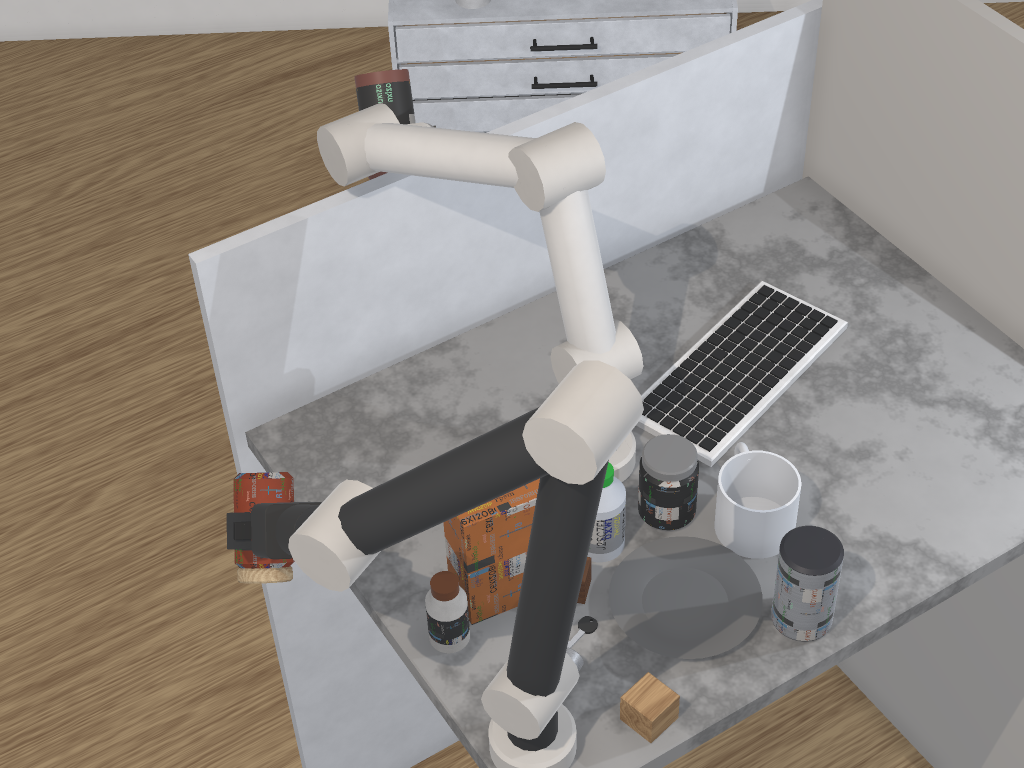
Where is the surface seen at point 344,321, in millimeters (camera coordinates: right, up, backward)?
(-205, 76, -2057)

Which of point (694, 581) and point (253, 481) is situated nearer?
point (253, 481)

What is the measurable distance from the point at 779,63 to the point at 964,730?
109.8 centimetres

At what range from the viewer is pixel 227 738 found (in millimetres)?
2830

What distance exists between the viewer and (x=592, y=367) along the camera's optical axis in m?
1.33

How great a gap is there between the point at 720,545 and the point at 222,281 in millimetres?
636

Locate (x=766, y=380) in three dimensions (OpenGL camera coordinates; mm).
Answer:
(311, 4, -2061)

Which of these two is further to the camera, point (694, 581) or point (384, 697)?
point (384, 697)

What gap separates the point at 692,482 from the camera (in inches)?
73.68

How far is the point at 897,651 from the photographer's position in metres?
2.69

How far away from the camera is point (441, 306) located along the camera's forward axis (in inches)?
84.14

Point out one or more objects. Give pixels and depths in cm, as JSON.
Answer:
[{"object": "jar", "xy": [668, 482], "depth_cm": 186.2}, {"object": "plate", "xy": [685, 597], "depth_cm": 184.9}]

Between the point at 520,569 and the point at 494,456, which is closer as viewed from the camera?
the point at 494,456

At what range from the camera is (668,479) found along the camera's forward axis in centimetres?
185.6

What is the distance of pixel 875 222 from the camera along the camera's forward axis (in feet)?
7.45

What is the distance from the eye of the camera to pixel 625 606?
1.83 m

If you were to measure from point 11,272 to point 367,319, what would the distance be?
186.0 centimetres

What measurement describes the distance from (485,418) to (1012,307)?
67.1 cm
